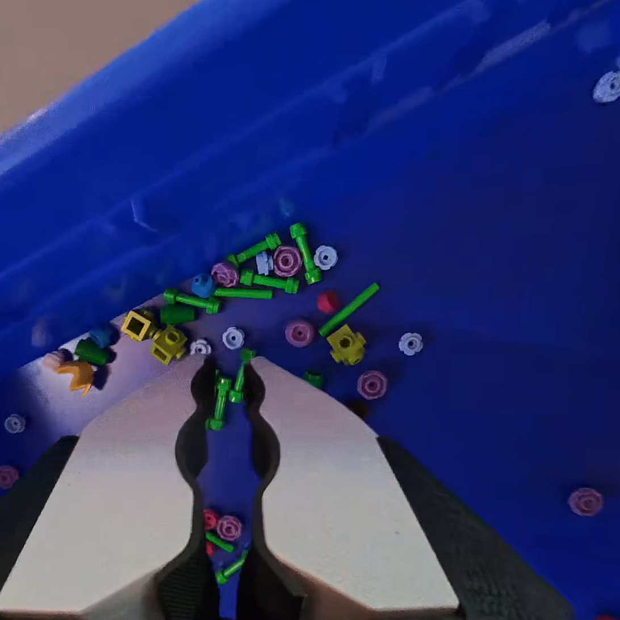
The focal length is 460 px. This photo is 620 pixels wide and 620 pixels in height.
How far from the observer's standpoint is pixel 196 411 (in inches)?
3.78

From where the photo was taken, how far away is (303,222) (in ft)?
0.52

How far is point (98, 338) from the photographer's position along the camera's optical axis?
0.15m

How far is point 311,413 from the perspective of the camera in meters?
0.10

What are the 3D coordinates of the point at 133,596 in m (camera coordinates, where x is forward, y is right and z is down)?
(0.055, -0.025, 0.040)

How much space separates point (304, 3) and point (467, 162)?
11.0 centimetres

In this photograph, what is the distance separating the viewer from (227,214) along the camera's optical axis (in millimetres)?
117

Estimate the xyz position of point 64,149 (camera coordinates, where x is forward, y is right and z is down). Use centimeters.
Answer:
(6.2, -3.4, -2.1)

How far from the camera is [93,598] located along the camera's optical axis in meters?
0.05

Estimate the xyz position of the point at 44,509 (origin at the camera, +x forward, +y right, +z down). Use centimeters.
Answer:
(6.6, -4.5, 3.4)

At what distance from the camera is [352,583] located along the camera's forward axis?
0.06 m

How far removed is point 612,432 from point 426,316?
0.241 feet

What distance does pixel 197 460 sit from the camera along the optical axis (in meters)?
0.10

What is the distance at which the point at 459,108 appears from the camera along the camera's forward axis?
0.13 metres
